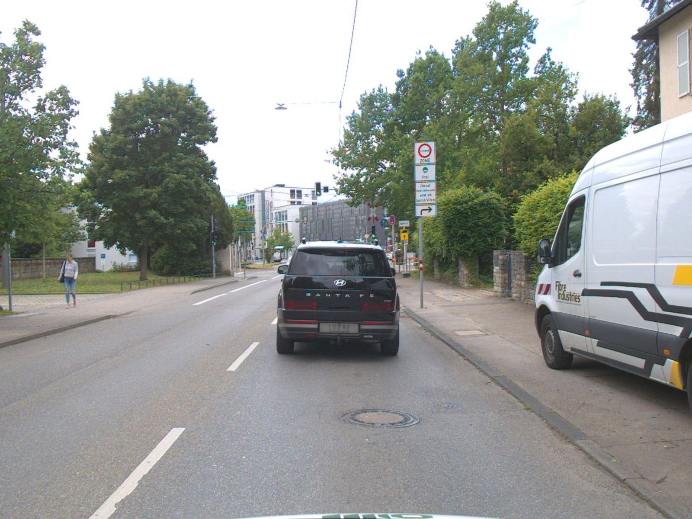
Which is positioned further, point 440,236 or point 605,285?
point 440,236

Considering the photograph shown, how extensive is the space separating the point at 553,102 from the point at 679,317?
97.4 ft

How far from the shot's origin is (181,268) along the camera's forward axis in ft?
176

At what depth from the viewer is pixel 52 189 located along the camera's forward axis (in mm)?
18226

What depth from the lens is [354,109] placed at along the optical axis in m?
44.7

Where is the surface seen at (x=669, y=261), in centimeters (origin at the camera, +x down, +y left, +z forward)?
(1, -282, 611)

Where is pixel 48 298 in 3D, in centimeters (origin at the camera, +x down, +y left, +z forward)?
(154, 1242, 2907)

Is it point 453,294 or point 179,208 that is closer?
point 453,294

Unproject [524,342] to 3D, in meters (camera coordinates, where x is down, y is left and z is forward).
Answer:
(1.30, -2.94, 11.53)

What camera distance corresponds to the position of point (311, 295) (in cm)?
967

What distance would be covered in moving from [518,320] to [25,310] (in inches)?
625

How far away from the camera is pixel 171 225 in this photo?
39.5m

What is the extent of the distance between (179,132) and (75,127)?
24120mm

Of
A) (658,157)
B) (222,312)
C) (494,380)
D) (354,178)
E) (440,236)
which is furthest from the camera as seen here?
(354,178)

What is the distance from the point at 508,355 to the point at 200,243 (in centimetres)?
4457

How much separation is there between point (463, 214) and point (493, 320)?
505 inches

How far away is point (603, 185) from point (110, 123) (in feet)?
131

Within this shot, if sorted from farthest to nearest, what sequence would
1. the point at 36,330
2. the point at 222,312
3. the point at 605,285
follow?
the point at 222,312 → the point at 36,330 → the point at 605,285

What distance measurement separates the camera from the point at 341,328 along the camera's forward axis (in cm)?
974

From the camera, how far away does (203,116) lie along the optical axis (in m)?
40.6

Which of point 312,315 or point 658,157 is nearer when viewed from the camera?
point 658,157

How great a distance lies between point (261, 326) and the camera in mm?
14609

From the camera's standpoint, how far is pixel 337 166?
146 feet
